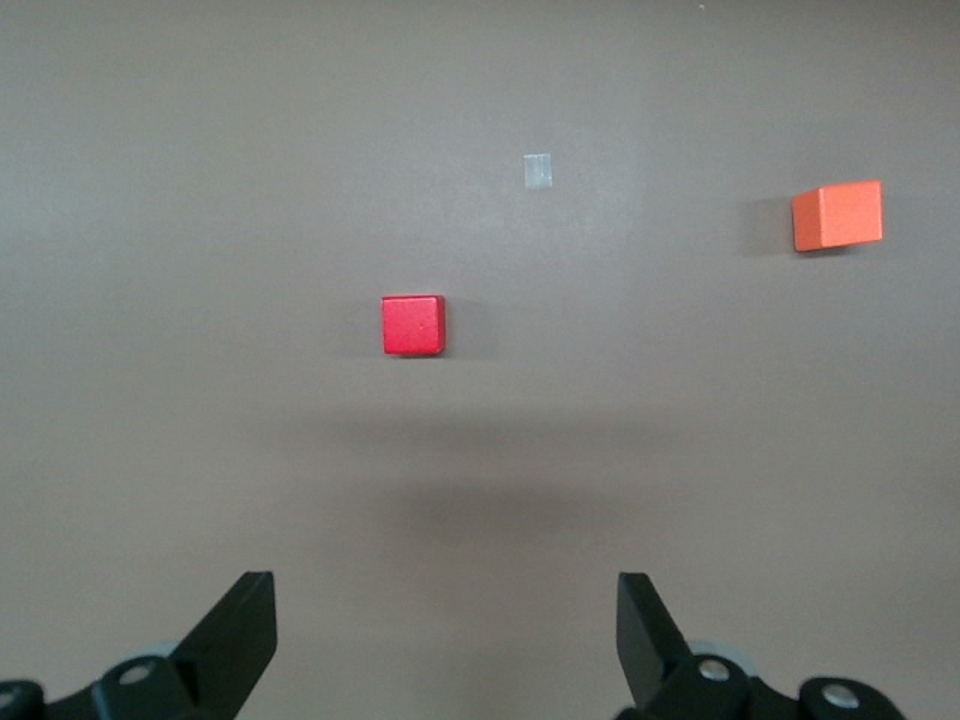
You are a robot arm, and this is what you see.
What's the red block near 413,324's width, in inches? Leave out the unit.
2.2
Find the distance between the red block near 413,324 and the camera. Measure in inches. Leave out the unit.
20.0
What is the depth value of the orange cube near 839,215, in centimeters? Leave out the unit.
47.3
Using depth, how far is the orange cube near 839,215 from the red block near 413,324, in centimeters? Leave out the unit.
36.6
